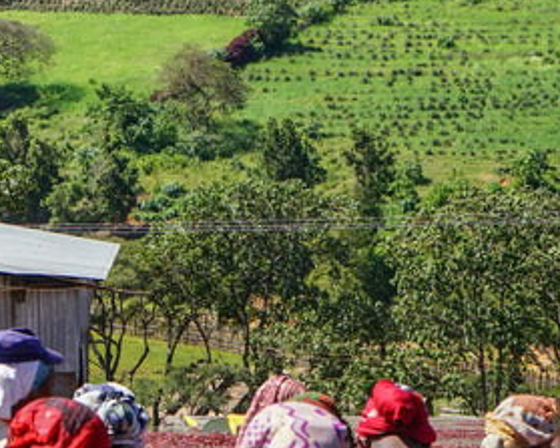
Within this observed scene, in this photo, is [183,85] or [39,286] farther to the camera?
[183,85]

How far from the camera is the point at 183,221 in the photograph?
31.1 m

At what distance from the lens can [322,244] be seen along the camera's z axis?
31248mm

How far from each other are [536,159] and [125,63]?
23.4m

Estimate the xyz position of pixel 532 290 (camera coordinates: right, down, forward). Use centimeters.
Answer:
(477, 125, 2718)

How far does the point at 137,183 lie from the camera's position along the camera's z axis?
4964 cm

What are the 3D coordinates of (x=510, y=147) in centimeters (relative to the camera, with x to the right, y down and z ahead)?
(851, -282, 5303)

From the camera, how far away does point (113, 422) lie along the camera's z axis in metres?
4.77

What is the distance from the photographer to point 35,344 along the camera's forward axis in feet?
18.0

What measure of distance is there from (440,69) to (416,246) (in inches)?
1391

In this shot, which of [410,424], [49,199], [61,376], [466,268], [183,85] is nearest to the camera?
[410,424]

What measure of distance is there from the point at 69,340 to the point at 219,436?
212 inches

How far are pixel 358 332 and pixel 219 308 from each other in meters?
3.06

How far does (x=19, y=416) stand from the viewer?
11.8ft

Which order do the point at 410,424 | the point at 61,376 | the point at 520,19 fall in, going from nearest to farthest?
the point at 410,424 → the point at 61,376 → the point at 520,19

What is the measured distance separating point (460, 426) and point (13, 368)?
12.6 metres

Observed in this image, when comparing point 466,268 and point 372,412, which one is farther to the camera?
point 466,268

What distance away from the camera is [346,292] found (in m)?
32.2

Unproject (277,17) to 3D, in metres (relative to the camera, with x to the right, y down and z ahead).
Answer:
(-0.09, -9.54, 65.75)

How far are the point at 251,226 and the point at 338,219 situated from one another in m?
1.94

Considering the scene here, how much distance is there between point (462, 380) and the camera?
92.5 ft

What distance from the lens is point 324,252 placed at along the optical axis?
31441 millimetres

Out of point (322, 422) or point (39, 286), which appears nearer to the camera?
point (322, 422)
